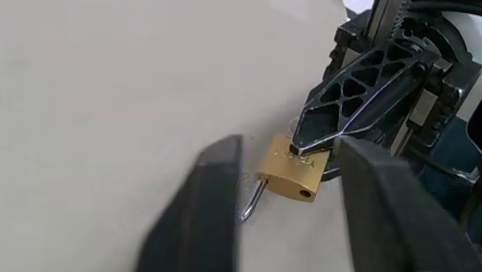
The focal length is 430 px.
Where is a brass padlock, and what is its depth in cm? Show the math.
Pixel: (291, 175)
Opposite edges: (265, 158), (320, 179)
Span in the image = sqrt((320 - 265)**2 + (179 - 158)**2) = 59 px
Real span ~ 2.1 cm
Depth = focal length * real span / span in the image = 430 * 2.1 / 59 = 15.3 cm
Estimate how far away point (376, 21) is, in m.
0.191
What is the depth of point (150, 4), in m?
0.432
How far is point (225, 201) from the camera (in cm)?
7.6
